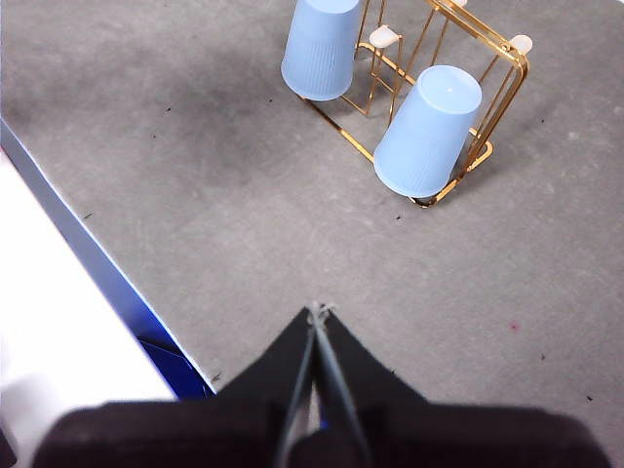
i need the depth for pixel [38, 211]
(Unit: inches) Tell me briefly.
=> In this image, the depth of pixel [38, 211] is roughly 18.1 in.
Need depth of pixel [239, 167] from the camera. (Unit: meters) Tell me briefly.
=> Measured from the camera, pixel [239, 167] is 0.495 m away.
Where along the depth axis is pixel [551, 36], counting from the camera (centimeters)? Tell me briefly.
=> Looking through the camera, pixel [551, 36] is about 61.0 cm away.
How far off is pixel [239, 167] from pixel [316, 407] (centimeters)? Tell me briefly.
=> Measured in 3D, the distance from pixel [316, 407] to pixel [239, 167] is 30.3 cm.
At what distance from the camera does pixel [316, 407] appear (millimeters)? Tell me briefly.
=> In camera coordinates, pixel [316, 407] has a depth of 269 mm.
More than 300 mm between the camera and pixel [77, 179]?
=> Yes
